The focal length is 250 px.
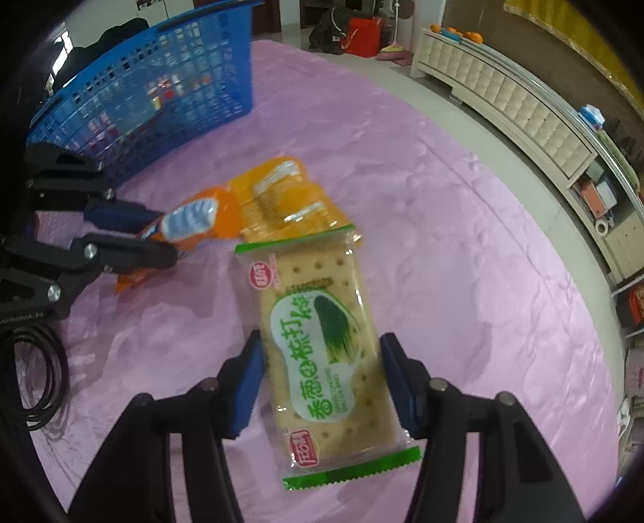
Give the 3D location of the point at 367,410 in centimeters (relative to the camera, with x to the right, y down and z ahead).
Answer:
(1.9, 5.7, 9.1)

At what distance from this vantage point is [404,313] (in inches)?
4.59

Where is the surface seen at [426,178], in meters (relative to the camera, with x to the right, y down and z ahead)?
(0.070, -0.064, 0.147)

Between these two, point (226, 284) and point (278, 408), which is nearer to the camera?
point (278, 408)

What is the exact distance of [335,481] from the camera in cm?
7.8

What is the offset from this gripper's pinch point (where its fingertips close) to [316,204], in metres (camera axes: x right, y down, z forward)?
(-0.005, -0.075, 0.005)

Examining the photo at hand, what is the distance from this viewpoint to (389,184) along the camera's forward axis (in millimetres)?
145

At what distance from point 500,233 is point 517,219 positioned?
0.087ft

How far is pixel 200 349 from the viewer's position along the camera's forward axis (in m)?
0.11

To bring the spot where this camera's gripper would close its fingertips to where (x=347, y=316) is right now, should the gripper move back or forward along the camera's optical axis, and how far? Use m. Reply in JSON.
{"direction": "back", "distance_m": 0.025}

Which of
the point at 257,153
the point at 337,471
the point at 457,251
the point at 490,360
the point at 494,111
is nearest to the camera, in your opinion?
the point at 337,471

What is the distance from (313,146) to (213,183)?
7.5 centimetres

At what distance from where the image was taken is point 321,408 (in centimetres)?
9.0

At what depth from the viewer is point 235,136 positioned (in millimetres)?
170

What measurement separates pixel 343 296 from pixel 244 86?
0.604 feet

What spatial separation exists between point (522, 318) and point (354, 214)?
12.2 centimetres

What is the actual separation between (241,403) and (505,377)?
0.13m

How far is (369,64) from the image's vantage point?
3.323 ft

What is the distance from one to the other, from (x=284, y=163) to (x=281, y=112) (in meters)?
0.08

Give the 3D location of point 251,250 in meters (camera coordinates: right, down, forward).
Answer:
(-0.035, -0.012, 0.118)

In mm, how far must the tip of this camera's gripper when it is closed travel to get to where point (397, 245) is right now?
65

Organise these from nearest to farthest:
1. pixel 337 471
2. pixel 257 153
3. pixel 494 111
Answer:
pixel 337 471 < pixel 257 153 < pixel 494 111

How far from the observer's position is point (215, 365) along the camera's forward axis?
0.361 feet

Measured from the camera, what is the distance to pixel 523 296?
11.6cm

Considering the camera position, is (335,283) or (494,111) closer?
(335,283)

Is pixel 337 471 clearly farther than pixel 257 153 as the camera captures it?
No

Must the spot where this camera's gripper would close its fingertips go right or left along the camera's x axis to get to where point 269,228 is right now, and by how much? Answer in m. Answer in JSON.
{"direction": "left", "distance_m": 0.030}
